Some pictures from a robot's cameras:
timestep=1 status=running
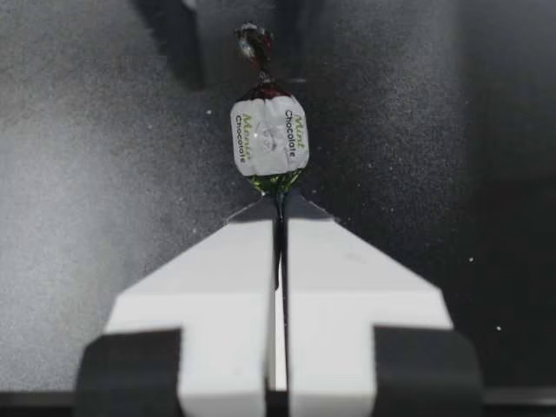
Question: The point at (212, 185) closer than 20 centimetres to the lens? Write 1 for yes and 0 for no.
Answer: 0

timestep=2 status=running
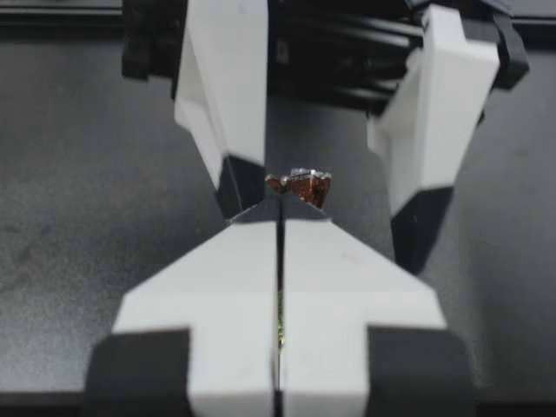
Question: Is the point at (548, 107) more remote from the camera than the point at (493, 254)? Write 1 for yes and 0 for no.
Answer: 1

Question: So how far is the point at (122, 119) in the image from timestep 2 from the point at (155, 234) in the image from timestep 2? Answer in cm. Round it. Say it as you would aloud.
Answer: fourteen centimetres

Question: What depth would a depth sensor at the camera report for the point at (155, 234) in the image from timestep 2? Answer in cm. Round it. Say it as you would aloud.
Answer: forty-one centimetres

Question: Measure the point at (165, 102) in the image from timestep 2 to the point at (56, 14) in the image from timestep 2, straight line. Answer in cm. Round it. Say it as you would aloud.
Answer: eighteen centimetres

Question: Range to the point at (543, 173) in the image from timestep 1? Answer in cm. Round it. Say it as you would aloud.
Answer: thirty-four centimetres

